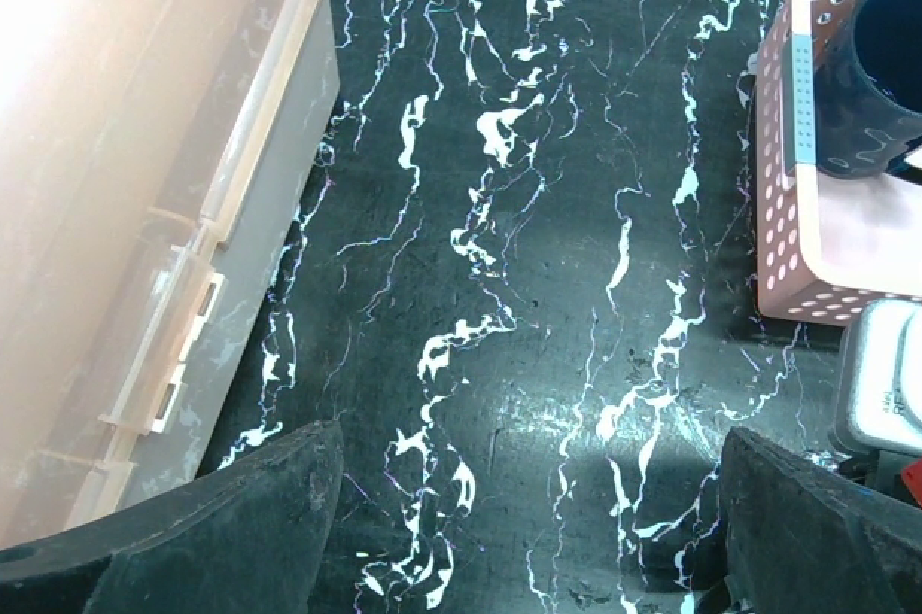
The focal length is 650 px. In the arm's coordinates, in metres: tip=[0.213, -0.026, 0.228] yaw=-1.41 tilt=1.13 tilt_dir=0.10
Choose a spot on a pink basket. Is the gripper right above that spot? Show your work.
Pink basket: pixel (855, 237)
Spot straight below the gripper: (487, 490)
Offset right in the image: about 0.236 m
Offset up in the image: about 0.161 m
Image right, in the arm's axes = (cos(yaw), sin(yaw)) = (cos(-1.41), sin(-1.41)) = (0.160, -0.987)
Image up, in the arm's axes = (-sin(yaw), cos(yaw)) = (0.987, 0.160)
Move = offset right * image right + offset up * image up = 0.236 * (0.160, -0.987) + 0.161 * (0.987, 0.160) = (0.197, -0.207) m
Target = tip + move = (0.213, -0.026) + (0.197, -0.207) = (0.410, -0.233) m
Distance to move = sqrt(0.197^2 + (-0.207)^2) = 0.286 m
Lined up (within 0.02 m)? 0.286 >= 0.02, so no
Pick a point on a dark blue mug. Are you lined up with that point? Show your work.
Dark blue mug: pixel (907, 73)
Spot straight below the gripper: (487, 490)
Offset right in the image: about 0.262 m
Offset up in the image: about 0.260 m
Image right, in the arm's axes = (cos(yaw), sin(yaw)) = (cos(-1.41), sin(-1.41)) = (0.160, -0.987)
Image up, in the arm's axes = (-sin(yaw), cos(yaw)) = (0.987, 0.160)
Move = offset right * image right + offset up * image up = 0.262 * (0.160, -0.987) + 0.260 * (0.987, 0.160) = (0.299, -0.217) m
Target = tip + move = (0.213, -0.026) + (0.299, -0.217) = (0.512, -0.243) m
Distance to move = sqrt(0.299^2 + (-0.217)^2) = 0.369 m
Lined up (within 0.02 m)? 0.369 >= 0.02, so no
